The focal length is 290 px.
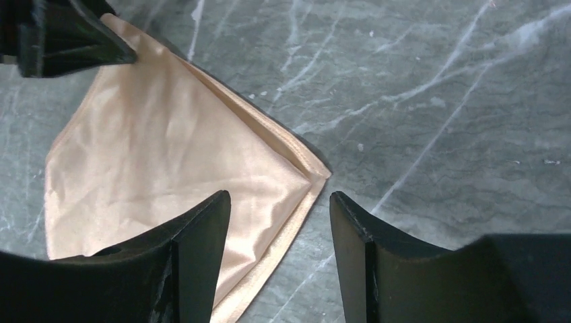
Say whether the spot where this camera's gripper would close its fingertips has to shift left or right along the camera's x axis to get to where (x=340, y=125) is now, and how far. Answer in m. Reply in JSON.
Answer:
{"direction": "right", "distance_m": 0.040}

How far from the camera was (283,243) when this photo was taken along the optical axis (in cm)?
22.0

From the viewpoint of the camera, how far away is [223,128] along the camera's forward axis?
0.23 meters

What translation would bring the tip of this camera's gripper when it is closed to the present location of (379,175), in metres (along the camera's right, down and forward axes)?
(0.065, -0.008, 0.046)

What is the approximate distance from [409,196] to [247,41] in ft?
0.55

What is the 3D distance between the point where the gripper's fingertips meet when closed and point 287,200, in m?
0.06

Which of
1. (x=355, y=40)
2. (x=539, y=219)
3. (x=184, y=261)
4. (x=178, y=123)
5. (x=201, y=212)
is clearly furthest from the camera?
(x=178, y=123)

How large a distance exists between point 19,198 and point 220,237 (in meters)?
0.39

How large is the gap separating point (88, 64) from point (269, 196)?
0.19 metres

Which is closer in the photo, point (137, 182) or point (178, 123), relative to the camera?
point (178, 123)

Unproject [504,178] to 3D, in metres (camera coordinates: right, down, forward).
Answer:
(0.123, 0.011, 0.167)

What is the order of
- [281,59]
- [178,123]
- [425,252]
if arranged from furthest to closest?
[178,123]
[281,59]
[425,252]

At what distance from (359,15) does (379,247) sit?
0.568ft

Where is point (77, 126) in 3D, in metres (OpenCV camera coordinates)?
(-0.230, -0.037, 0.311)

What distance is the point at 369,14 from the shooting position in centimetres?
19.3

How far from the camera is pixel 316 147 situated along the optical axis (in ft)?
0.69

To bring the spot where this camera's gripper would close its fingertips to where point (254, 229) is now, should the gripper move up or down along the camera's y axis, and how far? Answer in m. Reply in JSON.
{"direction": "down", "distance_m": 0.034}

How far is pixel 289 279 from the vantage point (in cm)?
22.3

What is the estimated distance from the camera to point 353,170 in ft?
0.66

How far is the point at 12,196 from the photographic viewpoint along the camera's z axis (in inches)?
14.68

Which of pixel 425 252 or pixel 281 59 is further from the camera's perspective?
pixel 281 59

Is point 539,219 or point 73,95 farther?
point 73,95

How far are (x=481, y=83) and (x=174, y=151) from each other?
23.6 centimetres

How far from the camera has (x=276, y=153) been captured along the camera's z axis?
0.715 feet

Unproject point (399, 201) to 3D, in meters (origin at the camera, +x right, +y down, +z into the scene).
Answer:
(0.071, 0.027, 0.190)

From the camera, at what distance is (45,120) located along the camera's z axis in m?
0.34

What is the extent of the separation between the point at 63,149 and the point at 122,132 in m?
0.09
